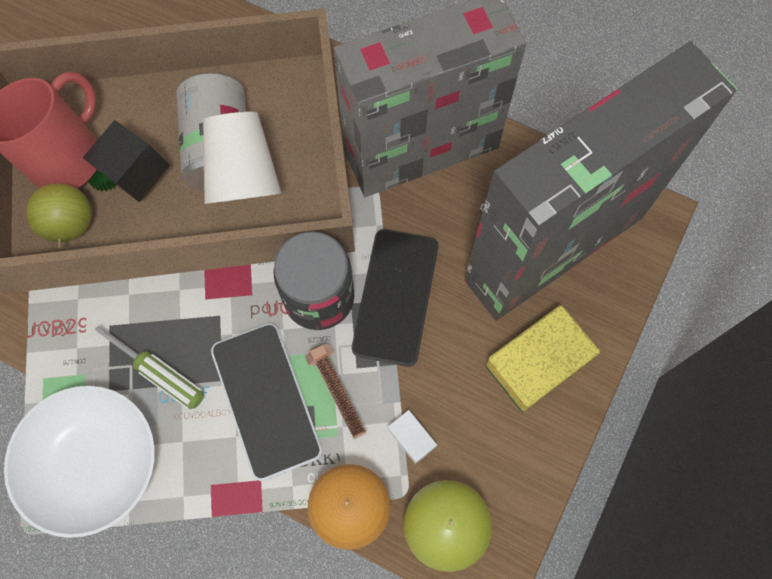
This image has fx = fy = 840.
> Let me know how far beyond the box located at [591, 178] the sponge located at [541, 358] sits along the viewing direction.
I'd say 19.4 centimetres.
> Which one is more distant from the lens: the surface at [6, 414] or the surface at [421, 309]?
The surface at [6, 414] is the more distant one.
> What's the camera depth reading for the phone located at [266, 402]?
Roughly 85.9 centimetres from the viewpoint.
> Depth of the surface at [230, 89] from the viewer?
The depth is 90.5 centimetres.
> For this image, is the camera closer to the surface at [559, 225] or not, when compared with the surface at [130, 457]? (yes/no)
Yes
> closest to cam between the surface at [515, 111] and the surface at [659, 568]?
The surface at [659, 568] is in front.
